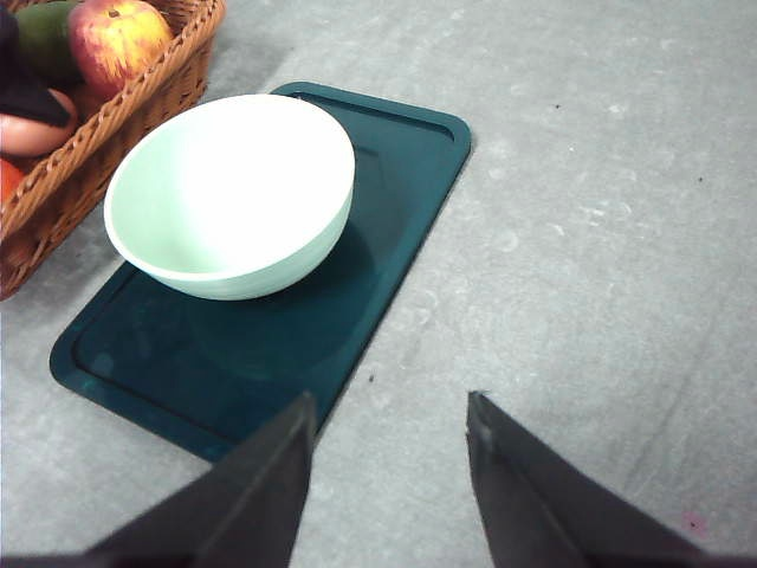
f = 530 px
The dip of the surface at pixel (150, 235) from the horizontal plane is 64 deg.
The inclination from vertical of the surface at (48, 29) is 38 deg.
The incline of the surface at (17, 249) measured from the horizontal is 71 deg.
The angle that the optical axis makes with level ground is 56 deg.
